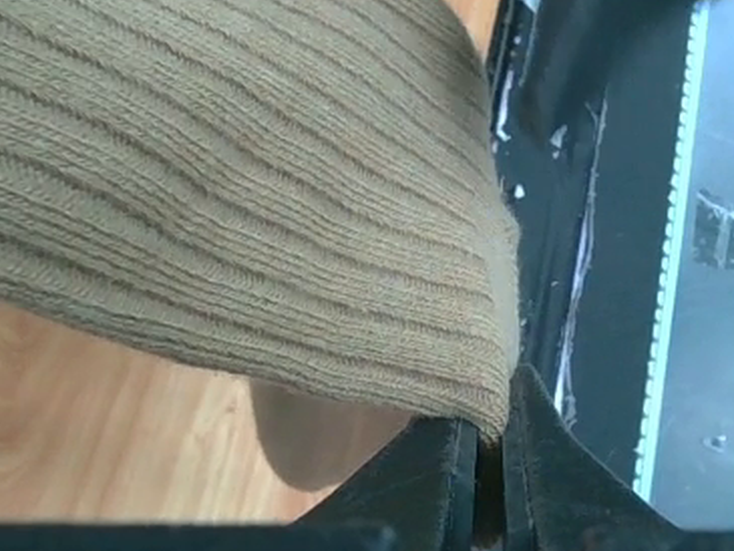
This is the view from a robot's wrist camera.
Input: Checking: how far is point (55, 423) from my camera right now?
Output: Point (55, 423) is at a depth of 14.9 in.
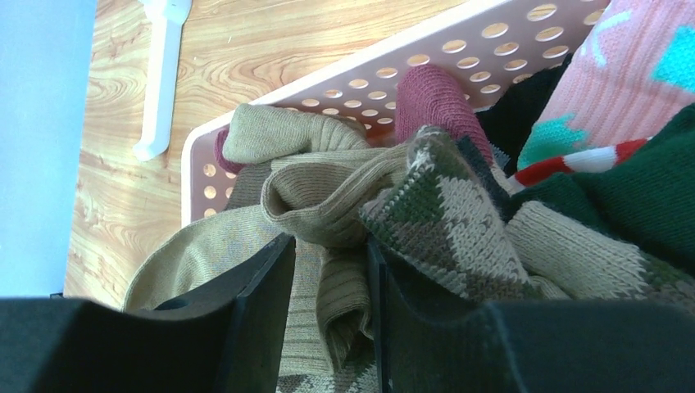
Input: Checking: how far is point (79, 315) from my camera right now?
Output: Point (79, 315) is at a depth of 1.3 in.
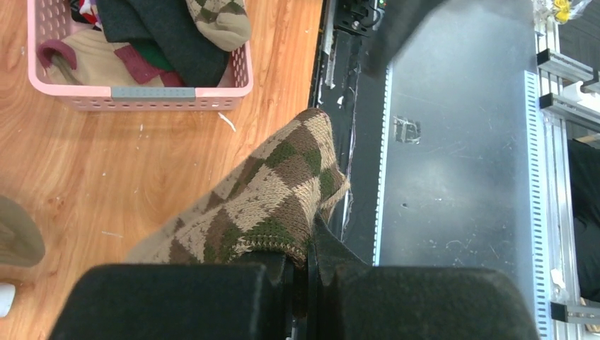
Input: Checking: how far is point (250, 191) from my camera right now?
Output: Point (250, 191) is at a depth of 4.0 in.
